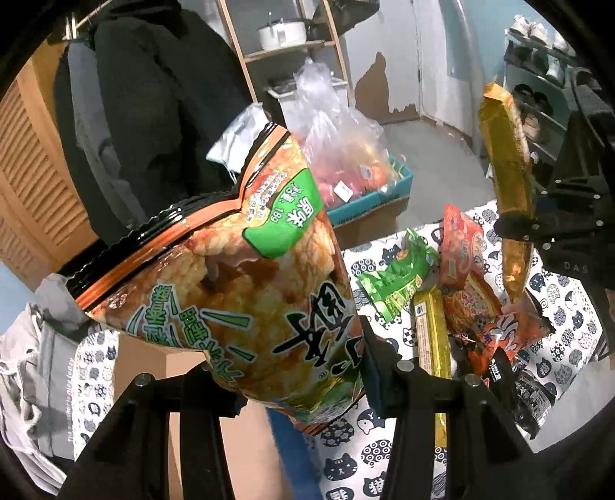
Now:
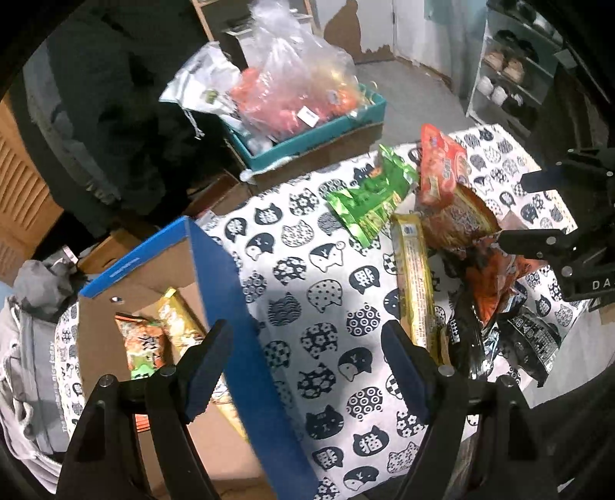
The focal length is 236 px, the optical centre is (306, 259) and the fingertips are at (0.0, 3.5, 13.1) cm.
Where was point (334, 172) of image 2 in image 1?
[365, 252]
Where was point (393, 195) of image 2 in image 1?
[415, 278]
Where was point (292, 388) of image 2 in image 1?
[316, 437]
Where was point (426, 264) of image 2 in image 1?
[436, 339]
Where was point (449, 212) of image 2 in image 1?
[459, 297]
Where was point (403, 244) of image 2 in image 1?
[416, 322]
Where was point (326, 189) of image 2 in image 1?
[357, 267]
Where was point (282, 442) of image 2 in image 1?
[303, 482]
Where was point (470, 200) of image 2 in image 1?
[479, 286]
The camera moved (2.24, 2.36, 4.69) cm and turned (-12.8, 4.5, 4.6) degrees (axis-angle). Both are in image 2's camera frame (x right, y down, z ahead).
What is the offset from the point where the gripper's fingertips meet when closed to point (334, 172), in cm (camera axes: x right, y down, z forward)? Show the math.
Same point in image 1: (365, 252)
Lens distortion: too large to triangulate
Depth ≈ 32.6 cm
Right of the camera ≈ 4.2 cm
Down from the camera ≈ -12.6 cm
From the fingertips = (right, down, depth) - fingertips = (4.2, -12.6, 32.6) - (0.0, 3.5, 13.1) = (4.2, -16.1, 19.5) cm
Between the fingers? no
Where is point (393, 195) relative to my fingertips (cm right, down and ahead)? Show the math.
Same point in image 1: (415, 278)
Lens distortion: too large to triangulate
Depth ≈ 26.7 cm
Right of the camera ≈ 10.6 cm
Down from the camera ≈ -7.8 cm
From the fingertips = (right, down, depth) - fingertips = (10.6, -7.8, 26.7) - (0.0, 3.5, 13.1) = (10.6, -11.3, 13.6) cm
Between the fingers? no
